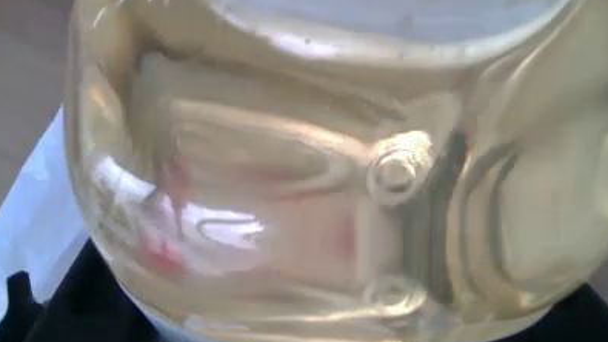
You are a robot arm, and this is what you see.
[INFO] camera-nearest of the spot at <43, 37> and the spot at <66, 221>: spot at <66, 221>
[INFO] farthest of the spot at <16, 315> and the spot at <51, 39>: spot at <51, 39>
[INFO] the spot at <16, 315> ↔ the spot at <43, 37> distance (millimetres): 357
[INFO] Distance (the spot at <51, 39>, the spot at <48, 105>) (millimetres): 87
